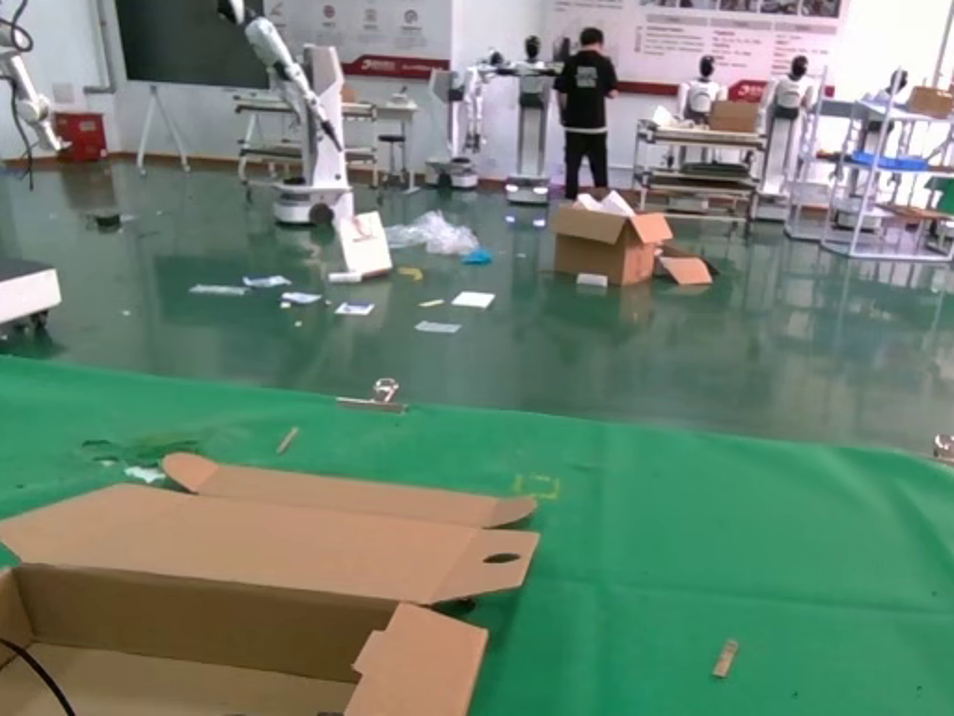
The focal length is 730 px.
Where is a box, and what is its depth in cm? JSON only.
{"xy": [610, 245], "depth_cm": 400.2}
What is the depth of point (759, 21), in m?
5.28
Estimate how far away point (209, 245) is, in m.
4.17
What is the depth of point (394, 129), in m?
5.64
